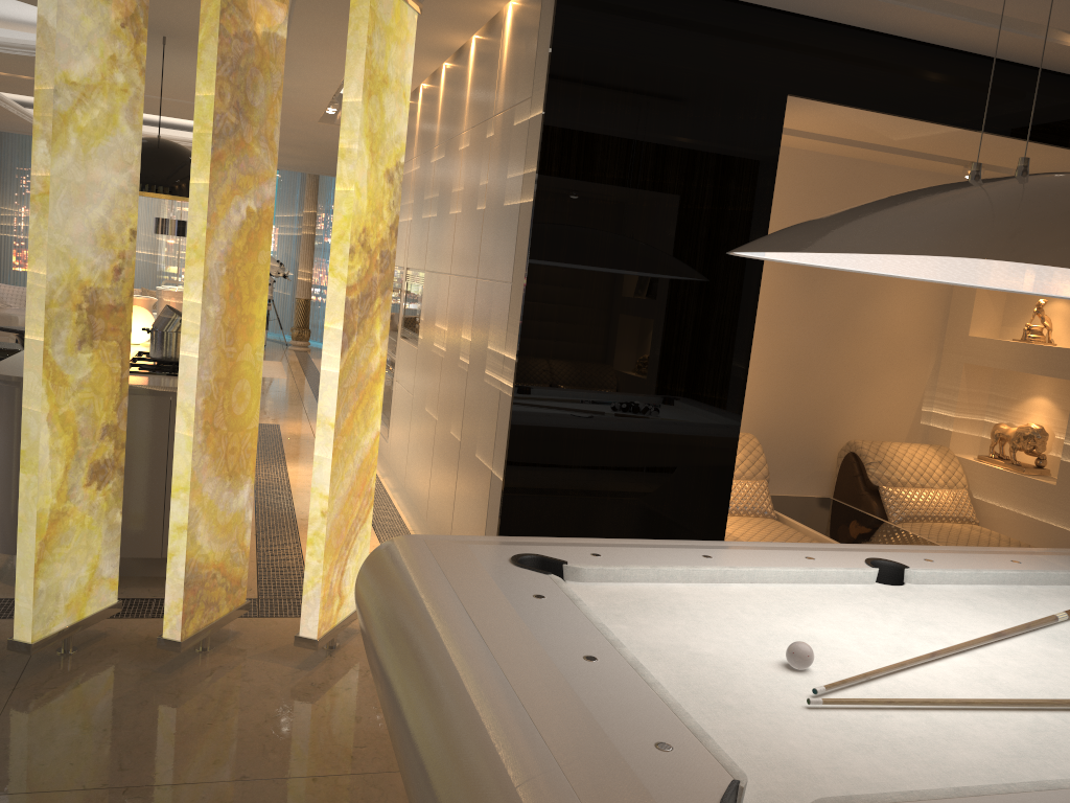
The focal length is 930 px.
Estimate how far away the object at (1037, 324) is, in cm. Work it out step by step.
Edges: (1042, 298), (1042, 344)
Physical size ≈ 24.8 cm
Apparent size = 344 − 298 = 46 px
Distance = focal length × physical size / apparent size = 930 × 24.8 / 46 = 501.4 cm
